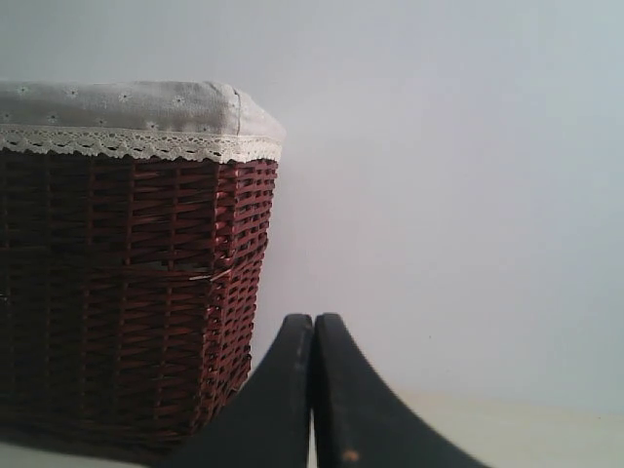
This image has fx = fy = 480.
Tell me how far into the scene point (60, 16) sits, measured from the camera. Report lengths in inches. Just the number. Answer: 24.5
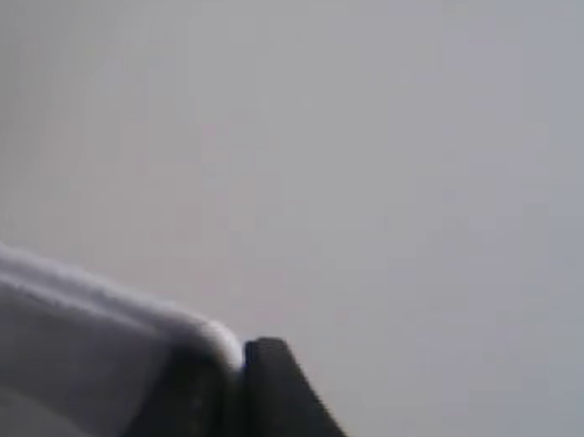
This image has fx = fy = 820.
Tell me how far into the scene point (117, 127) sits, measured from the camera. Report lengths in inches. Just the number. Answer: 22.1
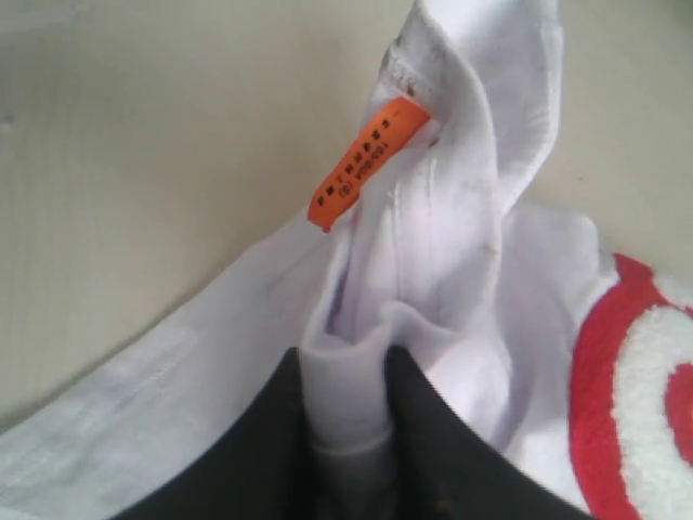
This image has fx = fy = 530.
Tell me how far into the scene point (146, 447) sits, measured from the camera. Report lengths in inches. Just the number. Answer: 7.7
